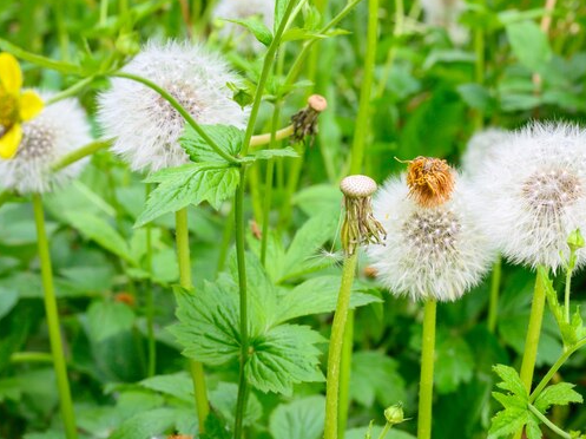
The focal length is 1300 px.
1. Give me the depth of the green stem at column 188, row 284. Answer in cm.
38.8 centimetres, roughly.
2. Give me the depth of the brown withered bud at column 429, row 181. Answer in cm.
36.6 centimetres, roughly.
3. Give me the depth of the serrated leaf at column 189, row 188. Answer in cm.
34.1 centimetres, roughly.
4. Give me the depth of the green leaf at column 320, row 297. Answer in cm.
38.7 centimetres, roughly.
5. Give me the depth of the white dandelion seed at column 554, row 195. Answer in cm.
37.1 centimetres, roughly.
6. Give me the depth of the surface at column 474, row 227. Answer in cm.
37.7 centimetres, roughly.
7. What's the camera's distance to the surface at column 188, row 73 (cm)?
The depth is 40.0 centimetres.
